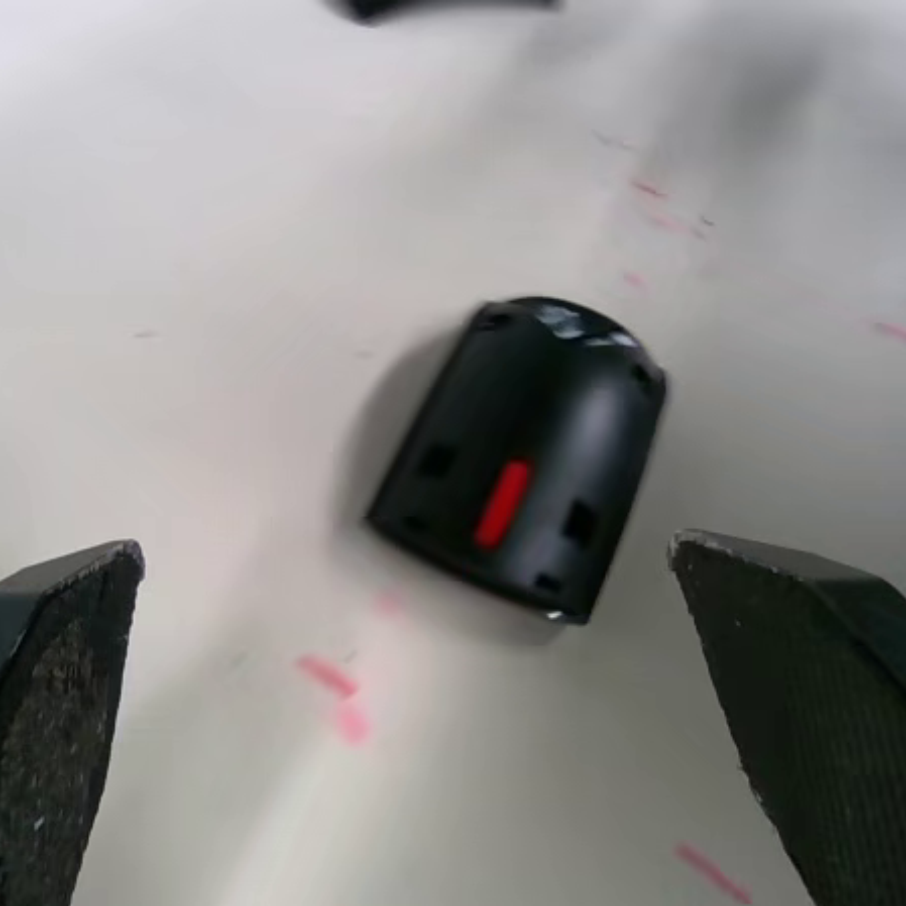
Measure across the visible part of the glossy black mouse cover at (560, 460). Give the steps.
Real size ≈ 5.7 cm
Opposite edges: (427, 394), (635, 498)
Size in the image = √((635 − 427)² + (498 − 394)²) = 233 px
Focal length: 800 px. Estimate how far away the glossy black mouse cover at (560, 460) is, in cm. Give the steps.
Depth = focal length × real size / size in the image = 800 × 5.7 / 233 = 19.6 cm
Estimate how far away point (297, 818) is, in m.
0.157
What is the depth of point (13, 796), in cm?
6.3
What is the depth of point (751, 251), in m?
0.278
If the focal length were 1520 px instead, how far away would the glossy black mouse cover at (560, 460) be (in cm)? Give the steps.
Depth = focal length × real size / size in the image = 1520 × 5.7 / 233 = 37.2 cm
